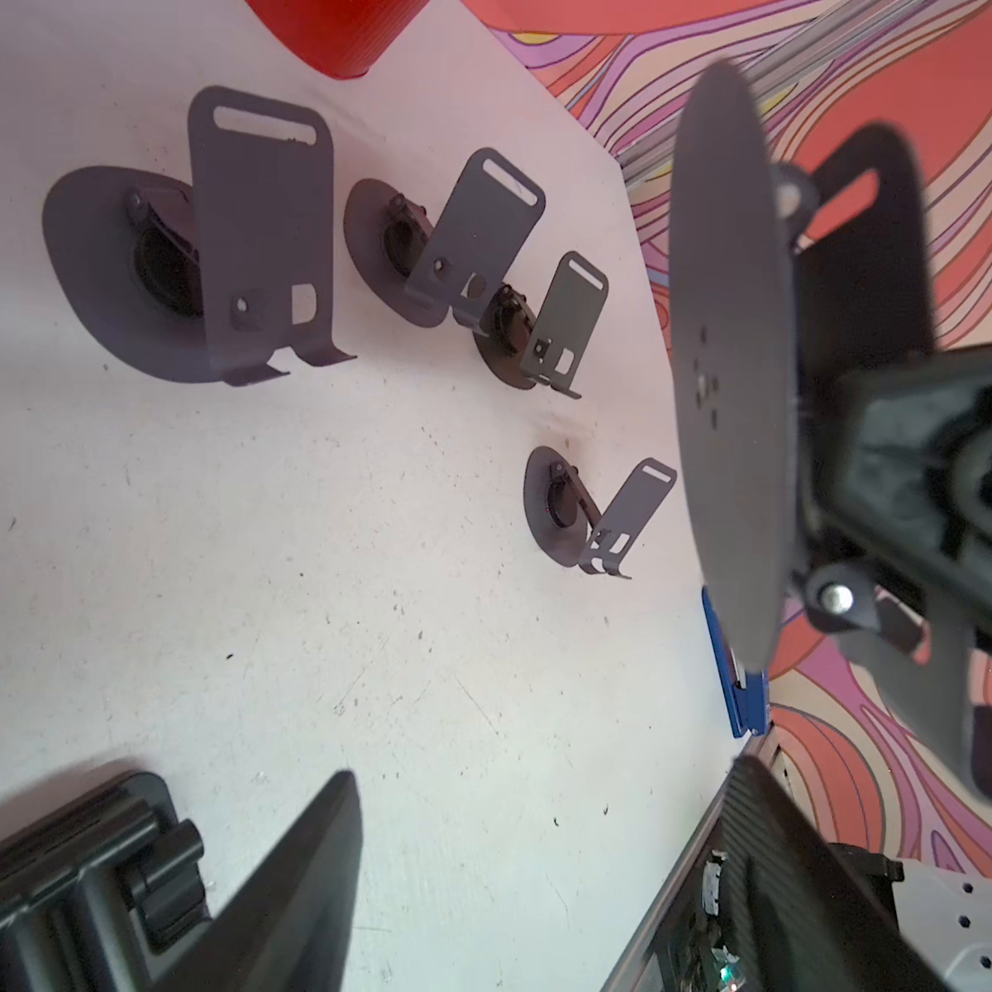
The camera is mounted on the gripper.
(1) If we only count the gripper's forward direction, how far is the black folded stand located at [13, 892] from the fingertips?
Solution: ~17 millimeters
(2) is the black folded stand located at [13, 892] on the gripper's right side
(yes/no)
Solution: no
